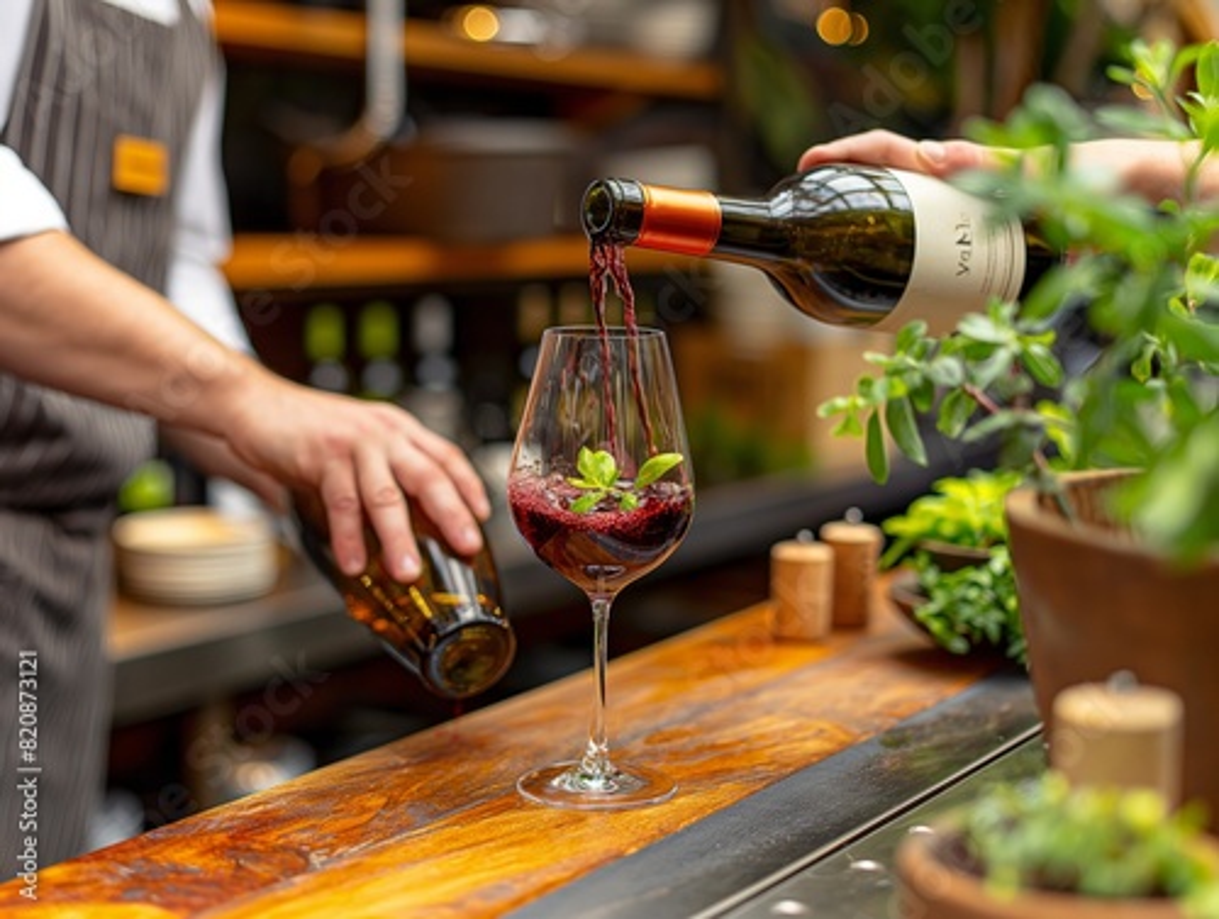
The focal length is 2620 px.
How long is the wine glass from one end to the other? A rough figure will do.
About 0.2 m.
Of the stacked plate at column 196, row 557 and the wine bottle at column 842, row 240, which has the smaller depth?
The wine bottle.
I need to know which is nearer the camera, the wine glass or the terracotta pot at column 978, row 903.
The terracotta pot.
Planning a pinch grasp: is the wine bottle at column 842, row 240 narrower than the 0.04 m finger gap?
No.
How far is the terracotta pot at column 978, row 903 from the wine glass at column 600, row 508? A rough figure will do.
About 0.4 m.
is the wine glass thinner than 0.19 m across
Yes.
